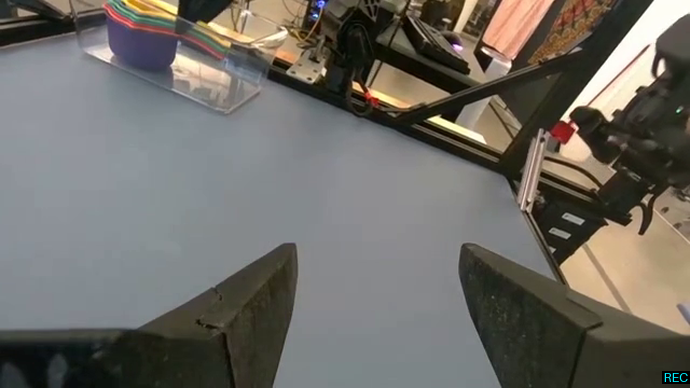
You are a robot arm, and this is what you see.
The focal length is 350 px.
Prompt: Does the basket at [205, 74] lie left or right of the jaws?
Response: left

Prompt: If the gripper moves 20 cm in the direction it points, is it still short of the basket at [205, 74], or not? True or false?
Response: True

